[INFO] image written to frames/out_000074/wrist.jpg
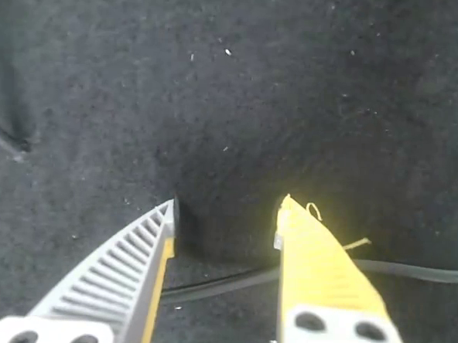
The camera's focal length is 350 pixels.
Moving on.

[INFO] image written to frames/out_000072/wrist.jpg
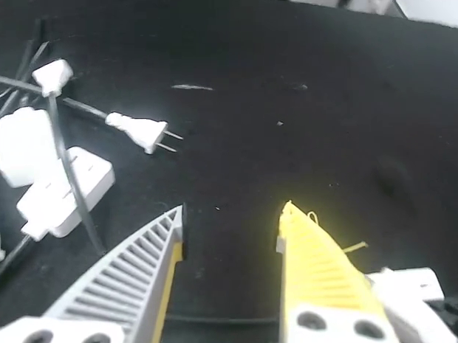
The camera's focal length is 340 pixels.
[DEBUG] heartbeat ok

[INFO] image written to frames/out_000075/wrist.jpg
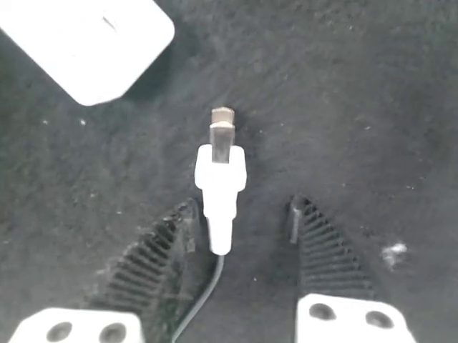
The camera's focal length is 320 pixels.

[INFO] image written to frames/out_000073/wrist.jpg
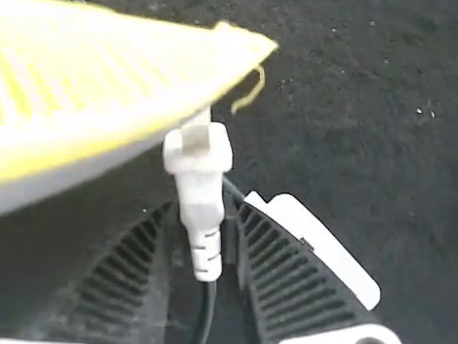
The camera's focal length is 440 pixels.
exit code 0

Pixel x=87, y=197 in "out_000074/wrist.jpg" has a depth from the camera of 11.6 cm.
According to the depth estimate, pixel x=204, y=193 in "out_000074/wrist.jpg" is 12.0 cm from the camera.
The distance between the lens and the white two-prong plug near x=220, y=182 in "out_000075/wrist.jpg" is 10.1 cm.
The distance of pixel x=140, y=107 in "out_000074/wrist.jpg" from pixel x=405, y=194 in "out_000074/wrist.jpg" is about 9.6 cm.
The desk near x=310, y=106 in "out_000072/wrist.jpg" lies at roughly 30.2 cm from the camera.
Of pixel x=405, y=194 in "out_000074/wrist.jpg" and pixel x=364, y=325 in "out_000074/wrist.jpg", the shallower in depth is pixel x=364, y=325 in "out_000074/wrist.jpg".
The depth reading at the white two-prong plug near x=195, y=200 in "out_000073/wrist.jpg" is 11.5 cm.
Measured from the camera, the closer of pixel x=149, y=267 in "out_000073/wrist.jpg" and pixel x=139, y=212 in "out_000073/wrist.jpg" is pixel x=149, y=267 in "out_000073/wrist.jpg".
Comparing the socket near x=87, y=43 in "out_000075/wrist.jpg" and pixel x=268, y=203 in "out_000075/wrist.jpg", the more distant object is pixel x=268, y=203 in "out_000075/wrist.jpg".
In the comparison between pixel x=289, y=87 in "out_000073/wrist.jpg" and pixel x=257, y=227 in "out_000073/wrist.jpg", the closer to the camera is pixel x=257, y=227 in "out_000073/wrist.jpg".
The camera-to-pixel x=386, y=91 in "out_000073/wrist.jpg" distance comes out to 18.4 cm.
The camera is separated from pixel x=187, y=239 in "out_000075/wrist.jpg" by 11.2 cm.
